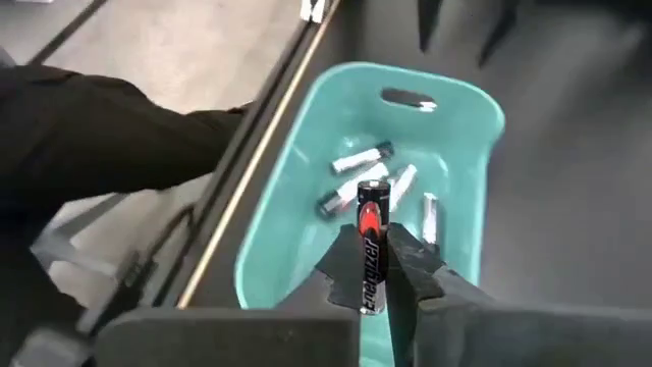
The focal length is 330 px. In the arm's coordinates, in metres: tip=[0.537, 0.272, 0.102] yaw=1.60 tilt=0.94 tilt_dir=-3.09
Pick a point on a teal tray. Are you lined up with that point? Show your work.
Teal tray: at (305, 162)
Where the gripper would land if lowered straight down: (362, 242)
Gap right in the image ≈ -0.027 m
Gap up in the image ≈ 0.069 m
Image right, in the arm's axes = (cos(yaw), sin(yaw)) = (cos(1.60), sin(1.60)) = (-0.029, 1.000)
Image up, in the arm's axes = (-sin(yaw), cos(yaw)) = (-1.000, -0.029)
Move = gap right * image right + gap up * image up = -0.027 * (-0.029, 1.000) + 0.069 * (-1.000, -0.029) = (-0.068, -0.029) m
Goal = tip + move = (0.537, 0.272) + (-0.068, -0.029) = (0.469, 0.243) m
Length of the move = sqrt((-0.068)^2 + (-0.029)^2) = 0.074 m
Lined up (within 0.02 m)? 0.074 >= 0.02, so no
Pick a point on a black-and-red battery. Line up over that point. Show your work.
Black-and-red battery: at (371, 245)
Where the gripper would land if lowered straight down: (362, 242)
Gap right in the image ≈ 0.001 m
Gap up in the image ≈ -0.008 m
Image right, in the arm's axes = (cos(yaw), sin(yaw)) = (cos(1.60), sin(1.60)) = (-0.029, 1.000)
Image up, in the arm's axes = (-sin(yaw), cos(yaw)) = (-1.000, -0.029)
Move = gap right * image right + gap up * image up = 0.001 * (-0.029, 1.000) + (-0.008) * (-1.000, -0.029) = (0.008, 0.001) m
Goal = tip + move = (0.537, 0.272) + (0.008, 0.001) = (0.545, 0.273) m
Length of the move = sqrt(0.008^2 + 0.001^2) = 0.008 m
Lined up to begin with (within 0.02 m)? 0.008 < 0.02, so yes
